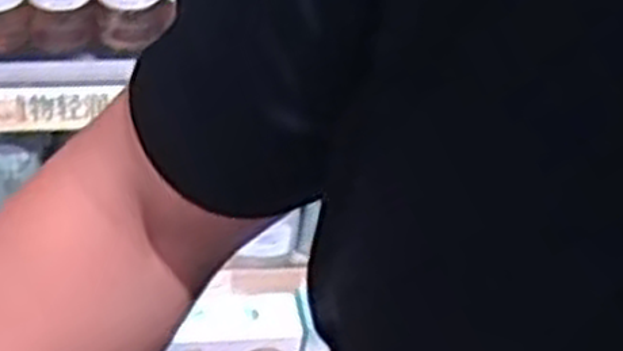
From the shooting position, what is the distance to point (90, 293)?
0.416 m

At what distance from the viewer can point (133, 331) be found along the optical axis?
432 millimetres

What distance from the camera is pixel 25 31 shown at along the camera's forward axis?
112.5cm

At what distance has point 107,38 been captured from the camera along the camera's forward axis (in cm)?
114.3

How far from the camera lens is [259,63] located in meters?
0.350

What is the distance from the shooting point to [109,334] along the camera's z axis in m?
0.425

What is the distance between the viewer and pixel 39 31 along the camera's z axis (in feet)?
3.705

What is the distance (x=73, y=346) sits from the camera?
0.418 metres
